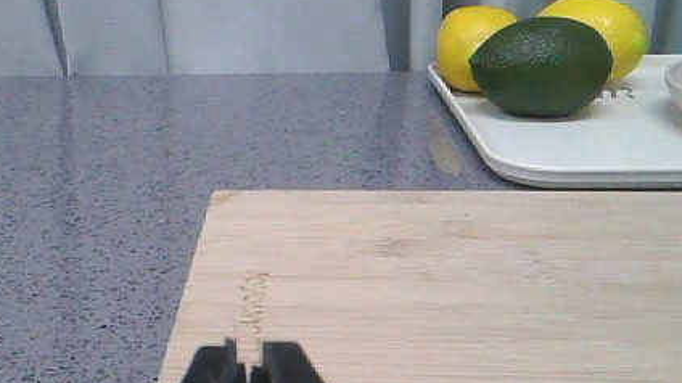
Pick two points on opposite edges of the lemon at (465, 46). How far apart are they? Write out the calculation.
Real size ≈ 5.8 cm
Edge pixels: (447, 80), (487, 7)
Apparent size = √((487 − 447)² + (80 − 7)²) = 83 px
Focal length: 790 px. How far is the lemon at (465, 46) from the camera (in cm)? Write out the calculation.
Distance from the camera = focal length × real size / apparent size = 790 × 5.8 / 83 = 55.2 cm
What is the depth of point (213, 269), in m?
0.304
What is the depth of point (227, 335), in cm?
26.0
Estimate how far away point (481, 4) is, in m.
0.681
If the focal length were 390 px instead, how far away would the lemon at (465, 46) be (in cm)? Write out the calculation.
Distance from the camera = focal length × real size / apparent size = 390 × 5.8 / 83 = 27.3 cm
